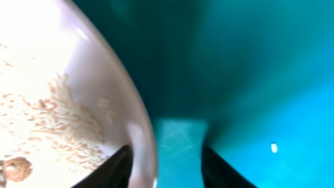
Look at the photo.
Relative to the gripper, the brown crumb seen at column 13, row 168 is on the left.
